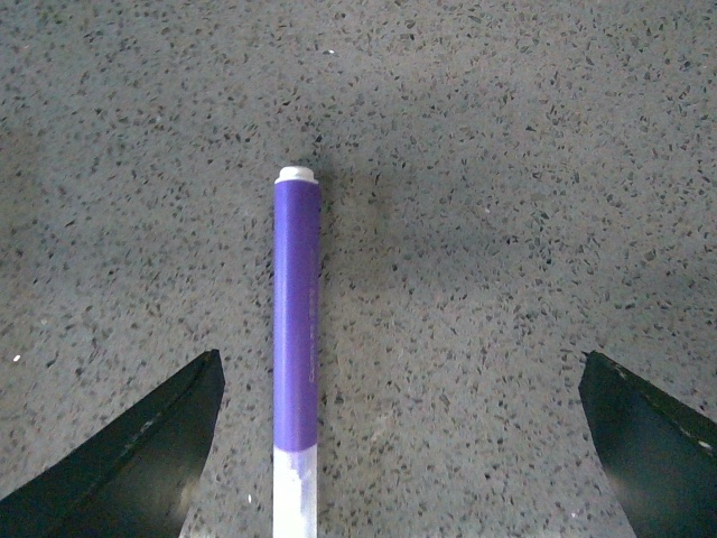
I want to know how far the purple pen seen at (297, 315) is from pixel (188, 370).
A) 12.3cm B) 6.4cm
B
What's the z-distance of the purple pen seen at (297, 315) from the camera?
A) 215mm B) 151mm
B
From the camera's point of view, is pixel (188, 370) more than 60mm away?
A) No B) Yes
B
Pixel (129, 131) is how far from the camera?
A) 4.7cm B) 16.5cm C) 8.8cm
B
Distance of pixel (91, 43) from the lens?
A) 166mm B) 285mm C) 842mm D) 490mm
A
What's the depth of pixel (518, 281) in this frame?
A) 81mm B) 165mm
B
